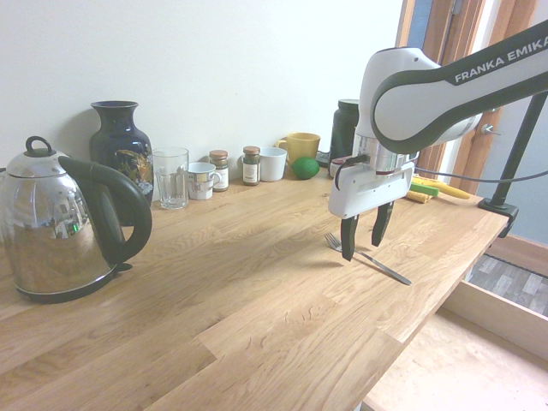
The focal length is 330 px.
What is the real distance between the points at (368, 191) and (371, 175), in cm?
2.9
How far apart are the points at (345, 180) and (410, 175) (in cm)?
17.9
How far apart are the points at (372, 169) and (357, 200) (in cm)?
5.7
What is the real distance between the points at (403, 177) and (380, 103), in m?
0.24
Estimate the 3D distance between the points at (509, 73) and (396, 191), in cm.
30.6
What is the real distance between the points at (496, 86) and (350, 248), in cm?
33.9
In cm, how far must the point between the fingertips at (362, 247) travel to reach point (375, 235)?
4.2
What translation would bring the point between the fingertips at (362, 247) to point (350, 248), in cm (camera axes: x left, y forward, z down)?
3.3, -4.3, -0.4
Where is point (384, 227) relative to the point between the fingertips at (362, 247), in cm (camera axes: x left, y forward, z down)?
-4.5, 0.7, -3.9
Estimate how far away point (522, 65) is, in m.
0.32
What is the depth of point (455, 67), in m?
0.36
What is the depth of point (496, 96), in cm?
33.8
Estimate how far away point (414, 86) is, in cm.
38.3
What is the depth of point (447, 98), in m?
0.36
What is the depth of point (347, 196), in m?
0.52
